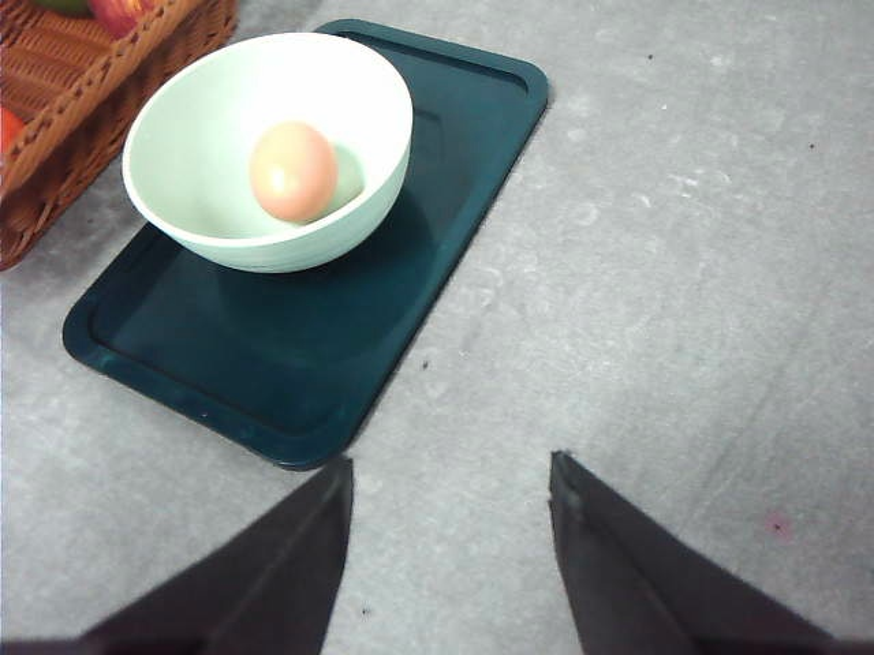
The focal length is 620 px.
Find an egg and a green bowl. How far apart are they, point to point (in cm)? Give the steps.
Egg: at (292, 164), depth ~ 29.9 cm
Green bowl: at (193, 137), depth ~ 31.3 cm
Difference across the image ~ 5.6 cm
Depth difference = 31.3 - 29.9 = 1.4 cm
Straight-line distance = sqrt(difference across the image**2 + depth difference**2) = sqrt(5.6**2 + 1.4**2) = 5.8 cm
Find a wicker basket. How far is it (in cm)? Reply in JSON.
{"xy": [47, 64], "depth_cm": 40.4}
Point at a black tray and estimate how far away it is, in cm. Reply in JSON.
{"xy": [280, 362], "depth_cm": 29.2}
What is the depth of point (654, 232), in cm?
31.4
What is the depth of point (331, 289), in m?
0.310
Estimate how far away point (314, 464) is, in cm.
26.5
